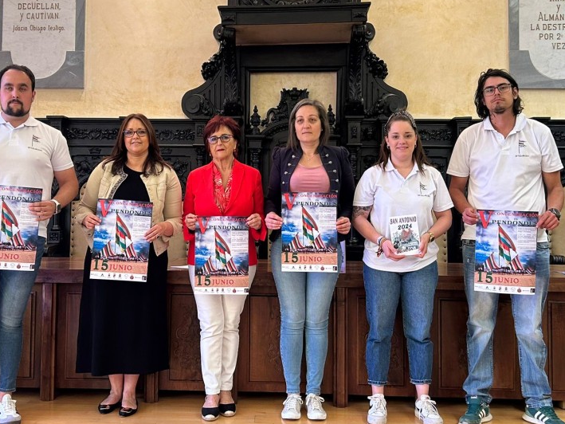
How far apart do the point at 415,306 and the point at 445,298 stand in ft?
1.40

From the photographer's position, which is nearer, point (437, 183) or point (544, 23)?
point (437, 183)

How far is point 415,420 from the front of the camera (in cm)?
290

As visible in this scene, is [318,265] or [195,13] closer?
[318,265]

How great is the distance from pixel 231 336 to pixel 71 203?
2540 mm

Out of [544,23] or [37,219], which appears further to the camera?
[544,23]

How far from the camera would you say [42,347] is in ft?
10.1

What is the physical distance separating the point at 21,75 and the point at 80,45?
2344 millimetres

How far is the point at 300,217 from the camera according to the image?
8.68 ft

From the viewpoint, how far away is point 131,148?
272cm

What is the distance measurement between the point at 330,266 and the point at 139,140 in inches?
41.8

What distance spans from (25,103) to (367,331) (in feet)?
6.73

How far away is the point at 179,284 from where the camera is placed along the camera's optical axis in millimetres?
3064

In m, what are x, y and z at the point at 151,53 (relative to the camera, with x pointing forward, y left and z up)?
(4.78, 1.11, 1.33)

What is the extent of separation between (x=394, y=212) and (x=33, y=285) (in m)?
1.76

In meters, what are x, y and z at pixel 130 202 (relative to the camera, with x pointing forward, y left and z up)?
(2.64, 0.70, 0.04)

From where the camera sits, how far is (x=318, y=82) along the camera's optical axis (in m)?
4.67

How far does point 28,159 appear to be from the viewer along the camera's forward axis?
8.55 feet

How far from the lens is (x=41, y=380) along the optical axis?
3.09 metres

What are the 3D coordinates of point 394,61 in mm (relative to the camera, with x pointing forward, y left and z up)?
(4789, -924, 1242)

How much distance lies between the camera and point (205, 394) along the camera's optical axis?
298 cm
